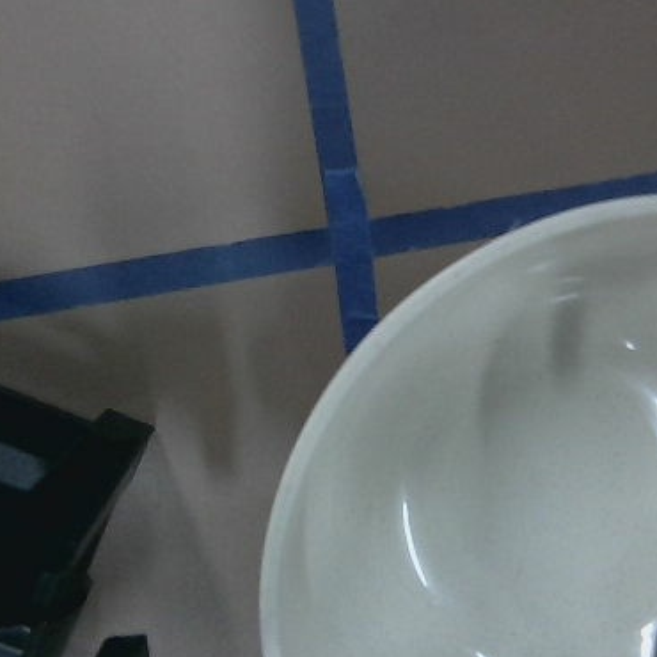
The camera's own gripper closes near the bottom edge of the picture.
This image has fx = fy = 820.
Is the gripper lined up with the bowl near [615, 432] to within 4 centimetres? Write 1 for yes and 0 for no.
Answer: 0
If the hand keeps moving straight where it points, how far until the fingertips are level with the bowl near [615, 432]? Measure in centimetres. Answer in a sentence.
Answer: The along-axis distance from the fingertips to the bowl near [615, 432] works out to 6.4 centimetres.
